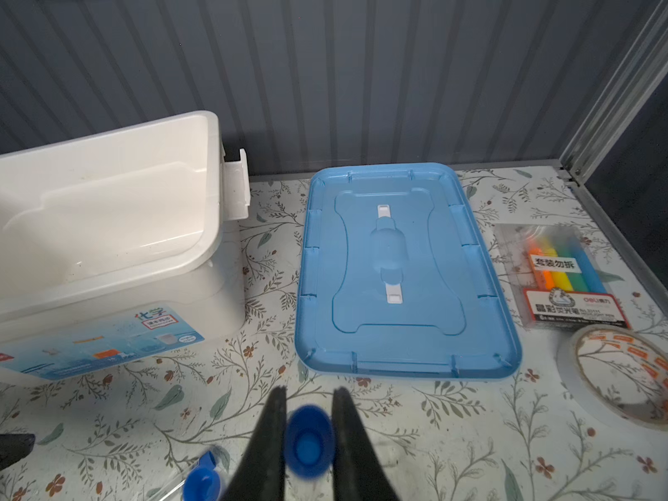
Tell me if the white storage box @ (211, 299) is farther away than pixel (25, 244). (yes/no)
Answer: no
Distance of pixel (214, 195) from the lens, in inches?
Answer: Roughly 9.6 inches from the viewpoint.
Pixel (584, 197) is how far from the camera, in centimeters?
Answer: Depth: 48.4 centimeters.
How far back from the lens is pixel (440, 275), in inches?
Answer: I'd say 15.0 inches.
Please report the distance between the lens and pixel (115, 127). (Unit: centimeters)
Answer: The depth is 48.4 centimeters.
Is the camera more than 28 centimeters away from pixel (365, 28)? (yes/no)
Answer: yes
